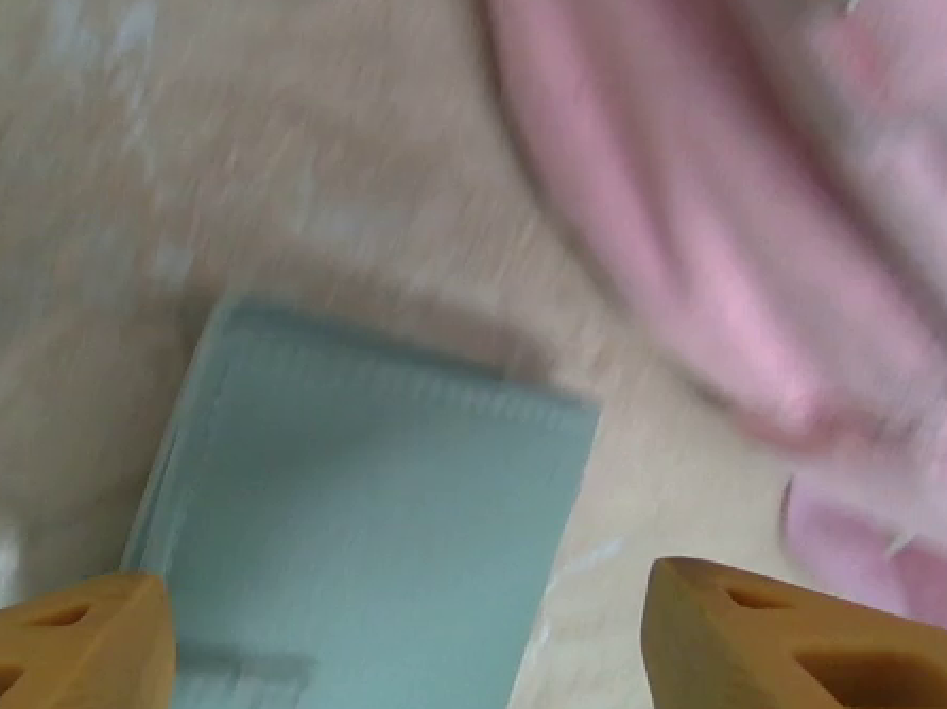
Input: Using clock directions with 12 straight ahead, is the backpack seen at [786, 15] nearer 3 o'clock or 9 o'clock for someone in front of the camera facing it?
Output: 9 o'clock
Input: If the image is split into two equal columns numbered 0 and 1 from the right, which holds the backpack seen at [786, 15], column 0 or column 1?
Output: Column 0
